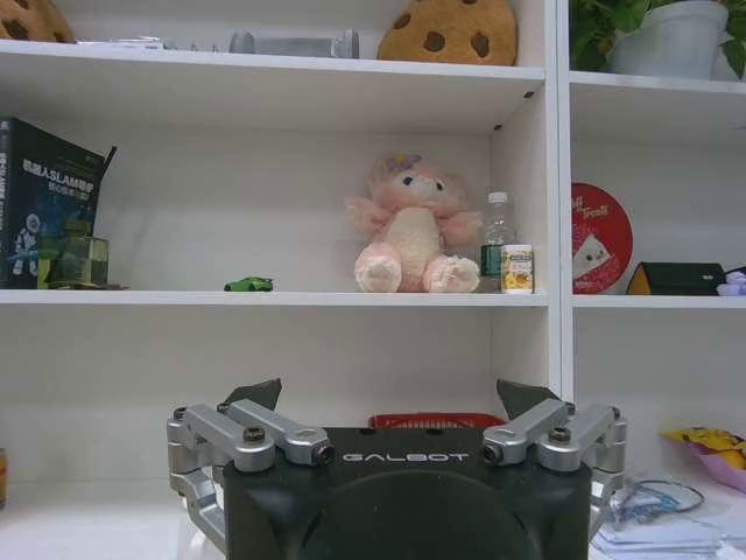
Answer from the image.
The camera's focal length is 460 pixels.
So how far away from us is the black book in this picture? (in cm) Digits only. 74.4
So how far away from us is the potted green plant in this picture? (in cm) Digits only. 74.7
